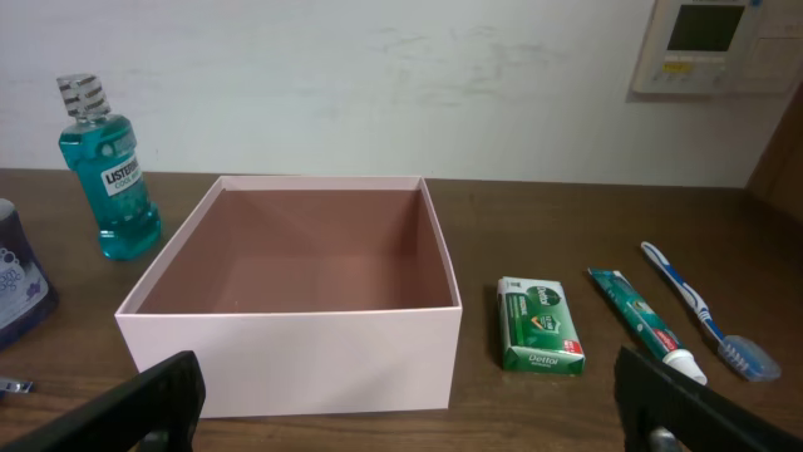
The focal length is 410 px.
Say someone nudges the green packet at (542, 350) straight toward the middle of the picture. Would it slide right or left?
Left.
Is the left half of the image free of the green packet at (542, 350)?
Yes.
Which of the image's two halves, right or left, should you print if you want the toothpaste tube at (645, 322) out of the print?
Left.
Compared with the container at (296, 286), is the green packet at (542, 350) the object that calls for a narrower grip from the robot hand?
Yes.
